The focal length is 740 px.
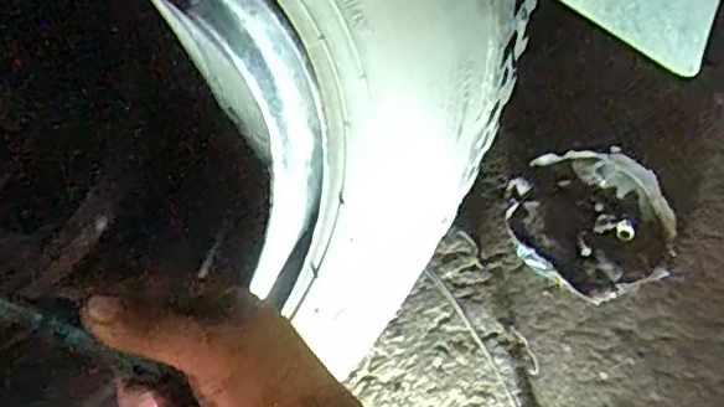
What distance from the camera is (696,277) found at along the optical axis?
0.79m

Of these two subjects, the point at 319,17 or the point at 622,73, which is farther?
the point at 622,73

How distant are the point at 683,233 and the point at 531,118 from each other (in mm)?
213

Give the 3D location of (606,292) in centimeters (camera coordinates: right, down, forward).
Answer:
(26.0, 9.4, 78.0)

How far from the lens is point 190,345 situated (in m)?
0.34

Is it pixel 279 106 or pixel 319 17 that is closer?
pixel 319 17

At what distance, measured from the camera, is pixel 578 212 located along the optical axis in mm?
842

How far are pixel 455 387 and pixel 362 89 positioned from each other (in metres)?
0.47

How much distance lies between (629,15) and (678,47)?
0.164 ft

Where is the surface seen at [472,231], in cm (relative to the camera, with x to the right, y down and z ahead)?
(12.6, 3.2, 83.7)

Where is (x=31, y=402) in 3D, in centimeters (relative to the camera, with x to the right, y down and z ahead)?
(-20.5, 12.3, 45.6)

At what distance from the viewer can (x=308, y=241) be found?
40.0cm

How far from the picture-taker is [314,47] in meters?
0.30

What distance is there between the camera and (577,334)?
765mm

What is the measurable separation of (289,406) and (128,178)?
0.17 metres

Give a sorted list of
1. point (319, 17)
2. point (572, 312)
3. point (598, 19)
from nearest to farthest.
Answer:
point (319, 17), point (598, 19), point (572, 312)

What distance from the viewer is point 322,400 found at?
0.35 m

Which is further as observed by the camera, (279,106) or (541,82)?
(541,82)

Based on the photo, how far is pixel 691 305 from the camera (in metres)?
0.78

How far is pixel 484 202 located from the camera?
0.85m

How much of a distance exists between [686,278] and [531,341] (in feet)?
0.62

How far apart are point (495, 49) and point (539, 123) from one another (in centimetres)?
53.0

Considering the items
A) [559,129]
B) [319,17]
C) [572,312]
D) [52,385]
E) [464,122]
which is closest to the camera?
[319,17]
